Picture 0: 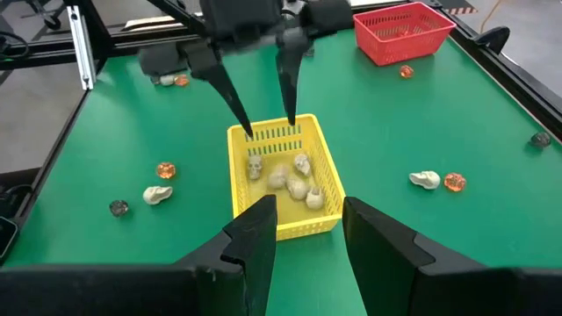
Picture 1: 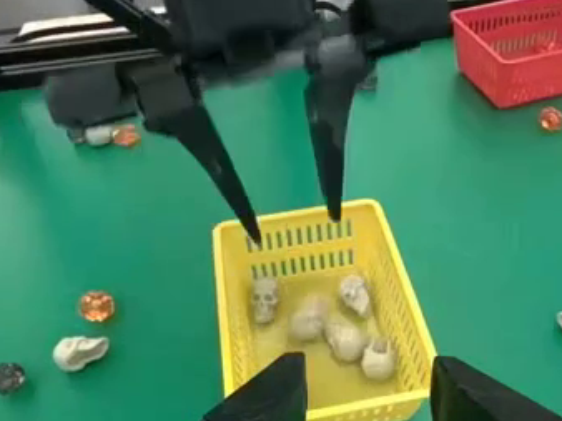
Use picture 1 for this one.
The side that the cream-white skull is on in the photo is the left.
